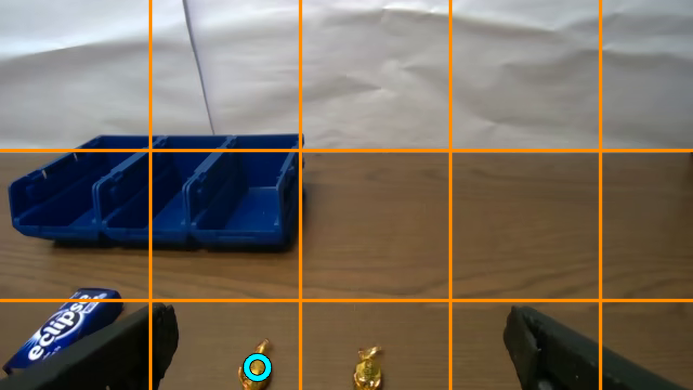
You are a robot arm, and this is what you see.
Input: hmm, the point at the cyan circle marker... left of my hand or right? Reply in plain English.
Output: Pretty sure it's left.
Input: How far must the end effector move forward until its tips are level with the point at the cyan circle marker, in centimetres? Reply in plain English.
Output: Approximately 9.6cm.
